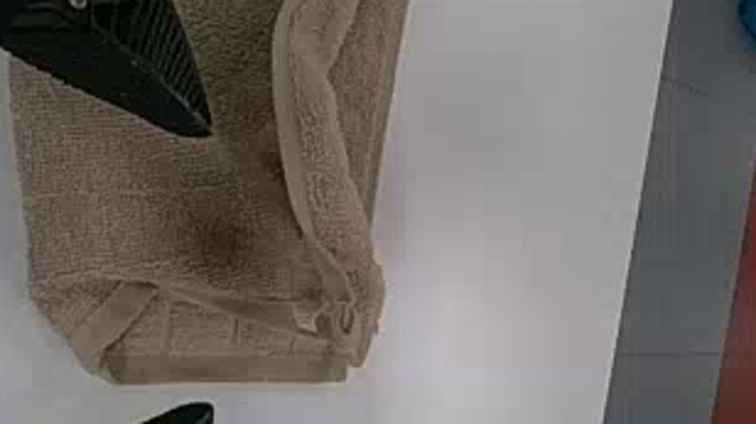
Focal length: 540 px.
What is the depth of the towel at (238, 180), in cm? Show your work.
True span ~ 14.7 cm
Edges: (20, 180), (376, 180)
Span in pixels = 376 - 20 = 356 px
Distance from the camera = focal length * true span / span in pixels = 540 * 14.7 / 356 = 22.3 cm
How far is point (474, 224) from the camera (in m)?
0.314
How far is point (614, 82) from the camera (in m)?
0.350
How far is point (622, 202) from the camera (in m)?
0.366
